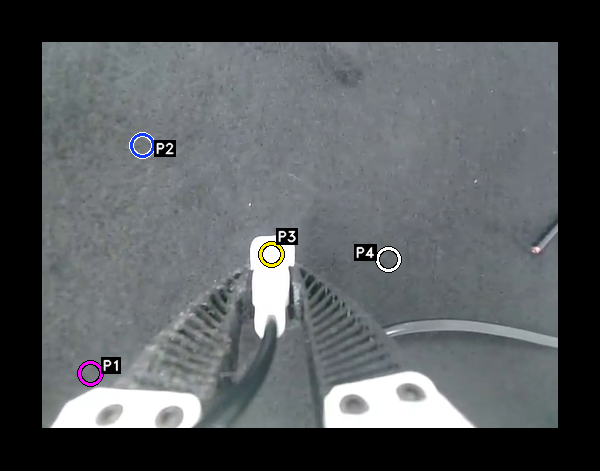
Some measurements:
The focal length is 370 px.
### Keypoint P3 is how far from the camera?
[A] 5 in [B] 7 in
A

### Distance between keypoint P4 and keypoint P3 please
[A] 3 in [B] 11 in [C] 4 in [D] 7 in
A

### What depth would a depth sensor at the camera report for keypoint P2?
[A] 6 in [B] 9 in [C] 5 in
A

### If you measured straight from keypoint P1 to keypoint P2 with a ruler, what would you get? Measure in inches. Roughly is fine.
4 in

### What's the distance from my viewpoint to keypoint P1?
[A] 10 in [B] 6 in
B

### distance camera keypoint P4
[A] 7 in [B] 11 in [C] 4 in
A

